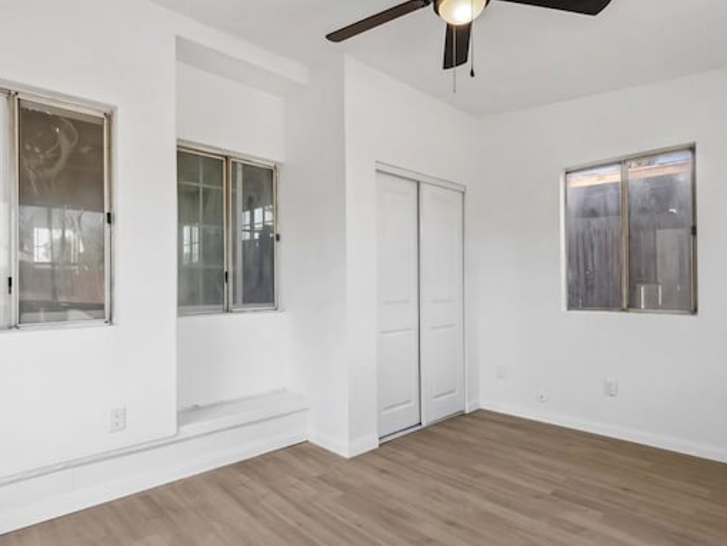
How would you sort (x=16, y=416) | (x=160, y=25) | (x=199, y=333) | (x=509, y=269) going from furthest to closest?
1. (x=509, y=269)
2. (x=199, y=333)
3. (x=160, y=25)
4. (x=16, y=416)

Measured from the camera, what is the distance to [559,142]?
414 centimetres

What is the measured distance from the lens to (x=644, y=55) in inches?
128

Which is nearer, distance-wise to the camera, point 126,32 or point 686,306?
point 126,32

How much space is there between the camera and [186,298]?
3234 millimetres

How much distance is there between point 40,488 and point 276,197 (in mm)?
2443

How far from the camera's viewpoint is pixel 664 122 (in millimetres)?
3648

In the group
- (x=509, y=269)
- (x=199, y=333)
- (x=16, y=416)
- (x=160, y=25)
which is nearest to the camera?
(x=16, y=416)

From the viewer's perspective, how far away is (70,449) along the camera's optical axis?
2347 millimetres

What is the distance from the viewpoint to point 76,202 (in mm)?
2501

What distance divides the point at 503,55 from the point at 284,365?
2769 mm

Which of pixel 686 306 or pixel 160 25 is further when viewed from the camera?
pixel 686 306

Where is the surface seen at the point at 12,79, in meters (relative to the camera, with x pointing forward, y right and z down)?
(2.19, -1.72, -0.95)

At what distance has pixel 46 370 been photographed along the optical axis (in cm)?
228

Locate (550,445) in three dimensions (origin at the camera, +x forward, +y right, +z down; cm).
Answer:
(363, 139, 129)

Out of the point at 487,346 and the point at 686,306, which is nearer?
the point at 686,306

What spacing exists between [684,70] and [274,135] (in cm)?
301

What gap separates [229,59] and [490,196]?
8.74 ft

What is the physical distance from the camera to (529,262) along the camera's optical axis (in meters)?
4.33

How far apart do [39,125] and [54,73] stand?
285 mm

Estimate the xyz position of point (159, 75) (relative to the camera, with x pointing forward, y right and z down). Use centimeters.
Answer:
(270, -121, -117)

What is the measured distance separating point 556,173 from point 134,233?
340 cm

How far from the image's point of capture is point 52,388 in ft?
7.51
